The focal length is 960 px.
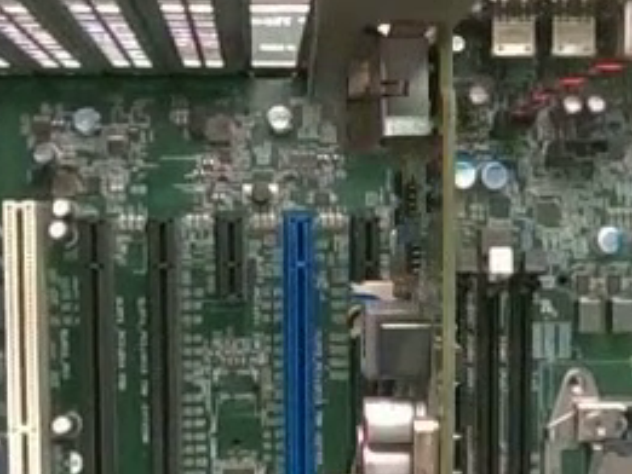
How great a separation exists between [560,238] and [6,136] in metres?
0.17

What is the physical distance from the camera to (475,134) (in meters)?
0.30

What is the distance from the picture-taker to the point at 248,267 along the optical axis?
29.3 centimetres

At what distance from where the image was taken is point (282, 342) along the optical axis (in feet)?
0.96

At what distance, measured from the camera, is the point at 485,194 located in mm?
298

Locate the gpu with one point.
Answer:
[444, 318]

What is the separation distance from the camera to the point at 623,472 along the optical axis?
0.30 meters

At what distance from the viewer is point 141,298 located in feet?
0.95

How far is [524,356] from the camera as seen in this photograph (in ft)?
0.97

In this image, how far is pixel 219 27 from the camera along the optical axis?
0.759 ft

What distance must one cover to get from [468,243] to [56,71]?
134mm

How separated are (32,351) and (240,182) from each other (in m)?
0.08

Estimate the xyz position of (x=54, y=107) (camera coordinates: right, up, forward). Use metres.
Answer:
(-0.079, 0.039, 0.291)

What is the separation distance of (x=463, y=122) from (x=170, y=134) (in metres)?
0.09

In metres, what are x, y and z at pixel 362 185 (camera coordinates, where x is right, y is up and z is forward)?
(0.014, 0.016, 0.295)
